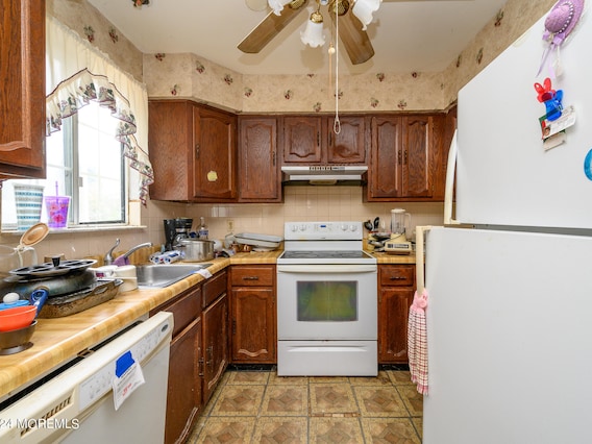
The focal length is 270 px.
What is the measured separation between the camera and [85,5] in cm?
156

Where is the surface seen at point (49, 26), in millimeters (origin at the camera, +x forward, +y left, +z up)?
(1267, 1094, 872)

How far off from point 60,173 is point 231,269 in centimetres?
114

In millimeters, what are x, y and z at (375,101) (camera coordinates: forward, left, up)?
(2291, -687, 1030)

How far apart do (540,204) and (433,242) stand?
0.45 metres

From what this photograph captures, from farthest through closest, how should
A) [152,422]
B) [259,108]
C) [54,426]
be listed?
[259,108], [152,422], [54,426]

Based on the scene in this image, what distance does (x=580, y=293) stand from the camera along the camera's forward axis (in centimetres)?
46

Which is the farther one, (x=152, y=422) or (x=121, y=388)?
(x=152, y=422)

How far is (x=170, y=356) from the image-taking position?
123cm

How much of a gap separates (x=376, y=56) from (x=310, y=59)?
1.68 feet

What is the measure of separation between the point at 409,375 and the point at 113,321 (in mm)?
1977

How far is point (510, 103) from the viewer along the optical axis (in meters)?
0.67

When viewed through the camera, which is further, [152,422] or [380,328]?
[380,328]

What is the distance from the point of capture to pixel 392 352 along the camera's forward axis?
1995 millimetres

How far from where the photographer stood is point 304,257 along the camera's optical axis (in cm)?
210

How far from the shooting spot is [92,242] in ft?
5.22

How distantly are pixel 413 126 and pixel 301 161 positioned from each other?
3.32 ft

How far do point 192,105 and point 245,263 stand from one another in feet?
4.15

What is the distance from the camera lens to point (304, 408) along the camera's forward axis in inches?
66.3

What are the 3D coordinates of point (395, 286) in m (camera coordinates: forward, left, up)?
(2.00, -0.75, -0.48)

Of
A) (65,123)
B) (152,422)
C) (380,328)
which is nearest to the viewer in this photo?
(152,422)

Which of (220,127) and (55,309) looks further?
(220,127)

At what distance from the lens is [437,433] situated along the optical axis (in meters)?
0.99
